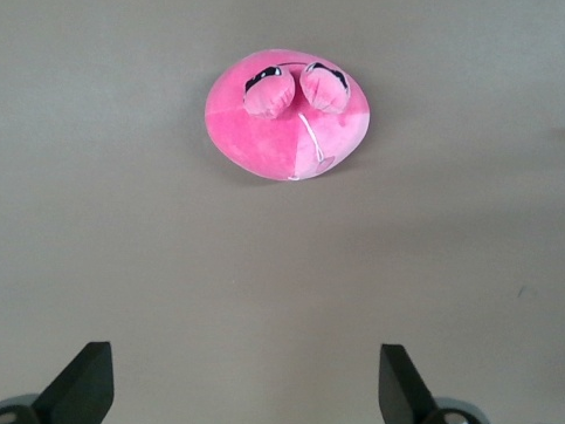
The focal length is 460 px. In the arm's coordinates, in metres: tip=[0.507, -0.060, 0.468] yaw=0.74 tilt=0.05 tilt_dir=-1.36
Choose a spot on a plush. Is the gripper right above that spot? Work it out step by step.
Plush: pixel (287, 115)
Going straight down, the gripper lands at: (275, 200)
Offset right in the picture ~ 0.018 m
Offset up in the picture ~ 0.109 m
Picture right, in the arm's axes = (cos(yaw), sin(yaw)) = (cos(0.74), sin(0.74)) = (0.738, 0.674)
Picture up, in the arm's axes = (-sin(yaw), cos(yaw)) = (-0.674, 0.738)
Move = offset right * picture right + offset up * picture up = 0.018 * (0.738, 0.674) + 0.109 * (-0.674, 0.738) = (-0.060, 0.093) m
New position = tip + move = (0.507, -0.060) + (-0.060, 0.093) = (0.447, 0.033) m
Distance to move = sqrt((-0.060)**2 + 0.093**2) = 0.111 m
Lined up (within 0.02 m)? 0.111 >= 0.02, so no
